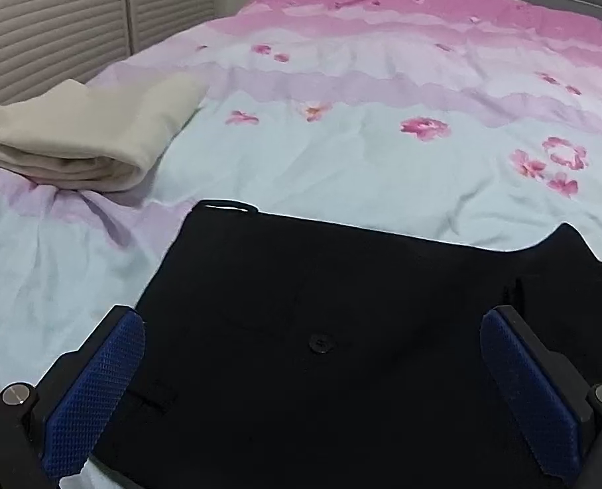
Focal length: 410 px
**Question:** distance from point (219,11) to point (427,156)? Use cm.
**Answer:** 231.1

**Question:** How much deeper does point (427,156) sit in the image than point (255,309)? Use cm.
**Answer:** 18.7

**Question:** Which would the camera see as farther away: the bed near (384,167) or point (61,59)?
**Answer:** point (61,59)

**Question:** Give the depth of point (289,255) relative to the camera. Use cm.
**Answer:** 28.8

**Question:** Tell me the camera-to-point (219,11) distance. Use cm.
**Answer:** 220.6

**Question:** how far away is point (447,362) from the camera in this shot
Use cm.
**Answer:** 23.3

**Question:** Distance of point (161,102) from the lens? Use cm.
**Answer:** 46.4

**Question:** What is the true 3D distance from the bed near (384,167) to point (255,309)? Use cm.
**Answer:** 25.6

